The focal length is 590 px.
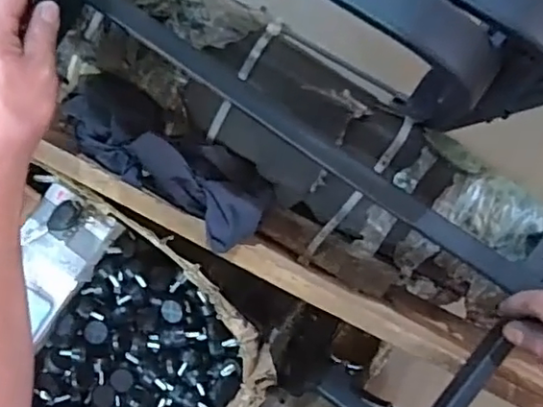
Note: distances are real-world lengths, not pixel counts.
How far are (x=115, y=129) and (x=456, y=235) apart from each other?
32.0 centimetres

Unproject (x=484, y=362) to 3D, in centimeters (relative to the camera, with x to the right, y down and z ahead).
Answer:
(17.5, 13.5, 50.5)

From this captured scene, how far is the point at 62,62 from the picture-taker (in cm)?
61.0

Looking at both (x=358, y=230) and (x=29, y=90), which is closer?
(x=29, y=90)

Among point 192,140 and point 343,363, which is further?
point 343,363

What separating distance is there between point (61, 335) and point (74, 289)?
0.186 ft

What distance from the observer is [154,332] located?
2.174 ft

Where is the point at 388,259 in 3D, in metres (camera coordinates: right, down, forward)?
(0.108, 0.056, 0.580)

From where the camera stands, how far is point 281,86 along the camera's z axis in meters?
0.570

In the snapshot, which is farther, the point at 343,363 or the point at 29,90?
the point at 343,363

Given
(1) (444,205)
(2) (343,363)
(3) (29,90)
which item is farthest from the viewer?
(2) (343,363)

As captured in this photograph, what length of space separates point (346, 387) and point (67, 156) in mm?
422

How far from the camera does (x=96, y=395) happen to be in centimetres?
64.7

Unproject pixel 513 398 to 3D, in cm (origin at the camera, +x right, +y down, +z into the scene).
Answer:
(22.0, 18.2, 55.6)

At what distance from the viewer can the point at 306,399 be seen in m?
0.746

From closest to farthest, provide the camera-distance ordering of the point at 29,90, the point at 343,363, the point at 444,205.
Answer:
the point at 29,90, the point at 444,205, the point at 343,363

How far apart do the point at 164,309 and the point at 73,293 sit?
110 millimetres

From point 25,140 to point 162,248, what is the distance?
194mm

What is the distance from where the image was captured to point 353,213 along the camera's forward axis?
0.569 meters

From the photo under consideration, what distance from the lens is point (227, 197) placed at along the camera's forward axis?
1.803ft

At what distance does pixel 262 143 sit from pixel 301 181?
2.00 inches

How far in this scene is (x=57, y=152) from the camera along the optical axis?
0.564 m

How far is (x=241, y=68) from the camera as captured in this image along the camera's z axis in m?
0.561
